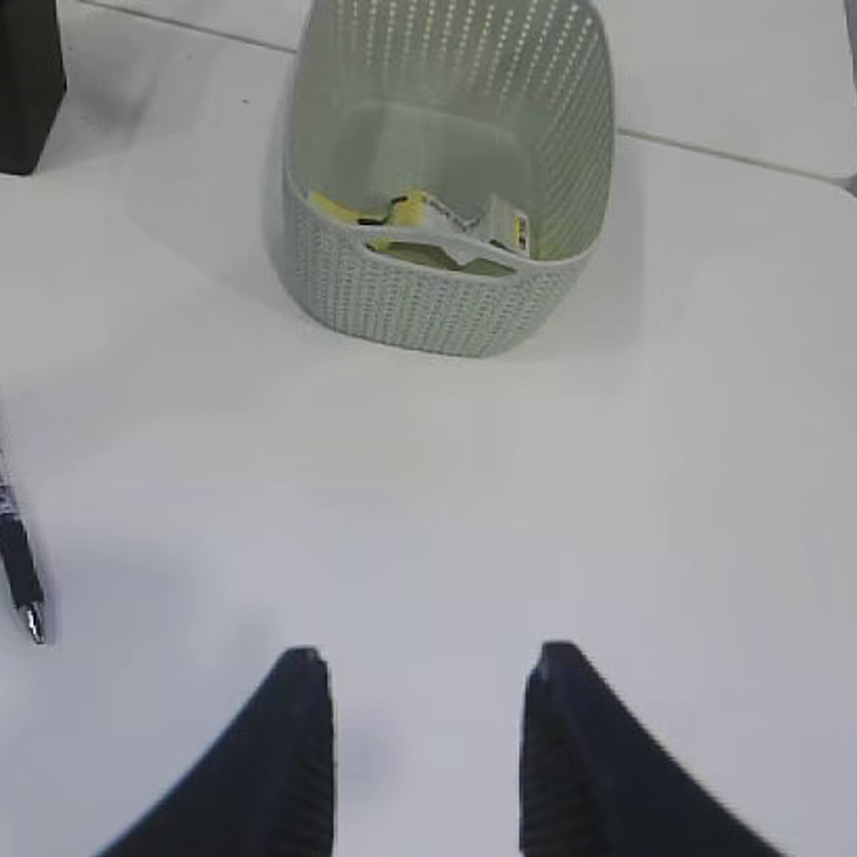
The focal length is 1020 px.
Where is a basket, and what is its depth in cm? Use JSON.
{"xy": [447, 292], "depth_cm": 46.1}
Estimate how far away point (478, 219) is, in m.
0.549
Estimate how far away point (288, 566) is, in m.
0.451
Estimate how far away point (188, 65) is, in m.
0.596
